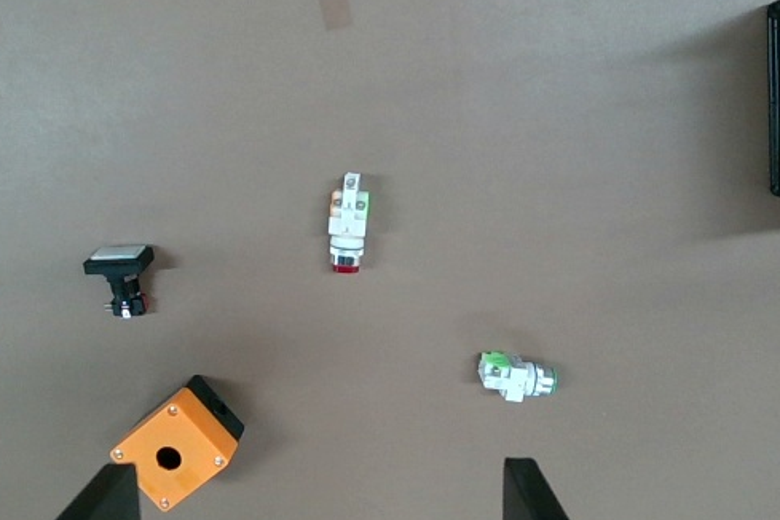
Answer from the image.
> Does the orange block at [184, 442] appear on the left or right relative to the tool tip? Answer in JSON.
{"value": "left"}
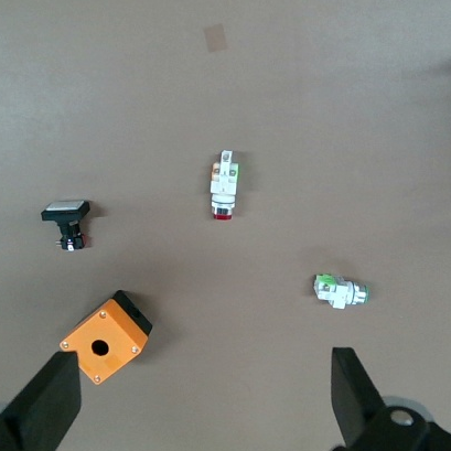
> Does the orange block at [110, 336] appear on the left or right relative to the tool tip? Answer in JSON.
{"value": "left"}
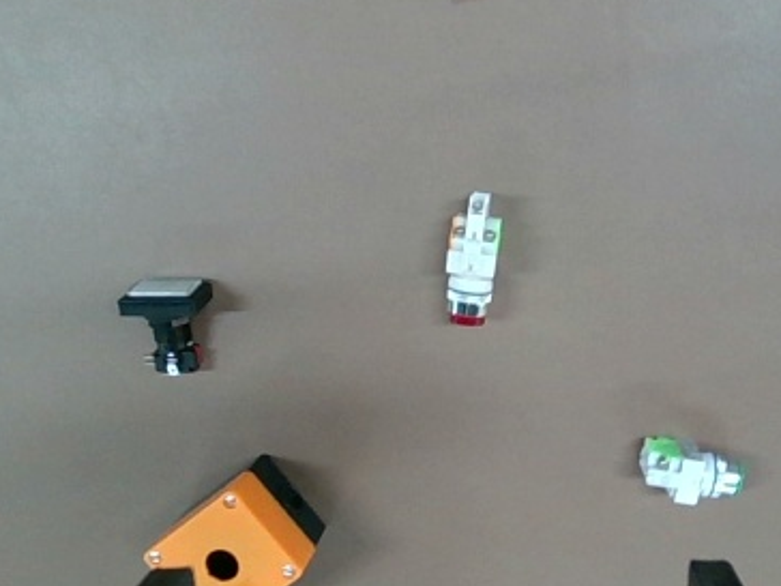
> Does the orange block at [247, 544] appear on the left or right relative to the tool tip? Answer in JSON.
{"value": "left"}
